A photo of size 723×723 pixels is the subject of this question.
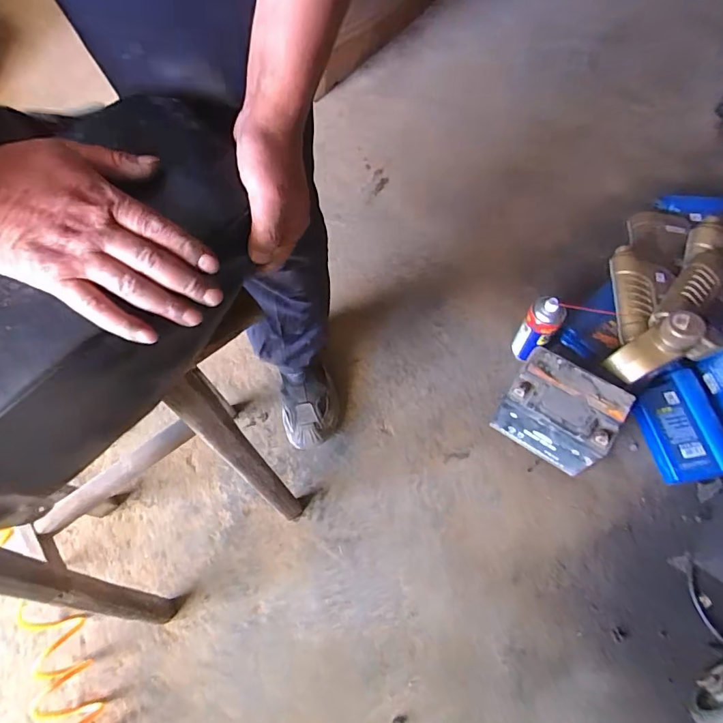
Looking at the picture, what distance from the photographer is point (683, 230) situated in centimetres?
102.7

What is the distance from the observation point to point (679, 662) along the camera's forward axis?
716 mm

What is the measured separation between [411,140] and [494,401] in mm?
1107

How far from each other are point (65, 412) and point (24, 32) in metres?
1.83

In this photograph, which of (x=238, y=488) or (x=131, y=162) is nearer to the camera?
(x=131, y=162)

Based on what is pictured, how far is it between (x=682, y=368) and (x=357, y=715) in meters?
0.86

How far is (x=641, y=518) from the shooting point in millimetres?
854

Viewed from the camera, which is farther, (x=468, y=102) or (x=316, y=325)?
(x=468, y=102)

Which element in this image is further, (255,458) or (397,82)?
(397,82)

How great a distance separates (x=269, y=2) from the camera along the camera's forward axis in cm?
33.9

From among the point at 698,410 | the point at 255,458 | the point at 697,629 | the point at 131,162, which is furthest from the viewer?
the point at 698,410

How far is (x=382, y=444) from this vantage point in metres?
0.91

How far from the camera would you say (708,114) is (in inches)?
53.27

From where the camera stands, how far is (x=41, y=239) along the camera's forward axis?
30.9cm

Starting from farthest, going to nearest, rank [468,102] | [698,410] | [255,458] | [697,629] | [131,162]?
[468,102], [698,410], [697,629], [255,458], [131,162]

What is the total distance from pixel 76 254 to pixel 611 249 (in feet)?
3.65

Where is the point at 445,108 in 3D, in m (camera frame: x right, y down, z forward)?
(0.312, -0.947, 1.695)

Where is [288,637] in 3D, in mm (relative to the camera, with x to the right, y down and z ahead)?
(-125, 475, 780)

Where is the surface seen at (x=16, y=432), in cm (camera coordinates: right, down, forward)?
(-25.3, 5.2, 33.3)

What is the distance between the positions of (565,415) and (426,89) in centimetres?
146.8

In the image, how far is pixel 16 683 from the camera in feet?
2.47

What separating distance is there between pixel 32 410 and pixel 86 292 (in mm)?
101

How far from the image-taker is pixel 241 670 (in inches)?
29.86
